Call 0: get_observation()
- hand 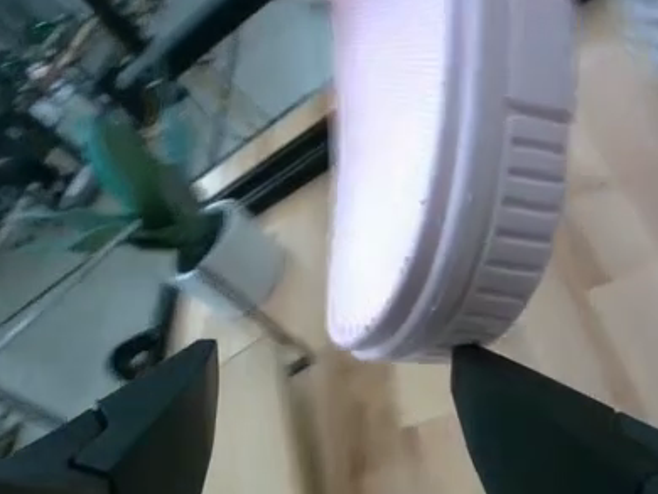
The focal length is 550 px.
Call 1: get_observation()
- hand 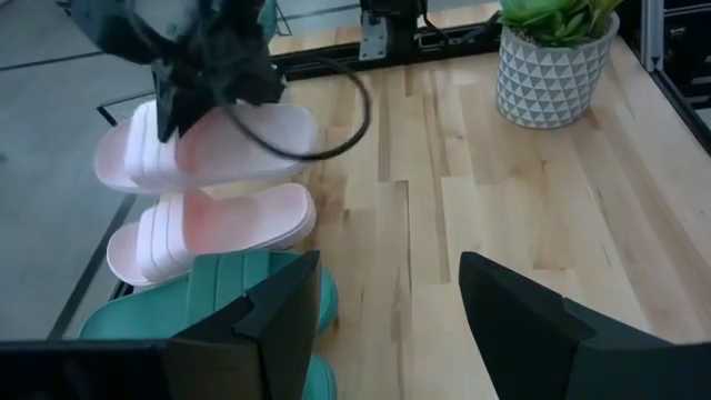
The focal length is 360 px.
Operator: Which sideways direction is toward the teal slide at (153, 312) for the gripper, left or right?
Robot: Left
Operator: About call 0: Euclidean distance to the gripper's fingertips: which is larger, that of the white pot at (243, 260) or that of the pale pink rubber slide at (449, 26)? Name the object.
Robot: The white pot
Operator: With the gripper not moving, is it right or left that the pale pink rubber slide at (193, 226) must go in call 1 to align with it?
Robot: Right
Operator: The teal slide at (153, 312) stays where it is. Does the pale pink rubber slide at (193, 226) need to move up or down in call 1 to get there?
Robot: Down
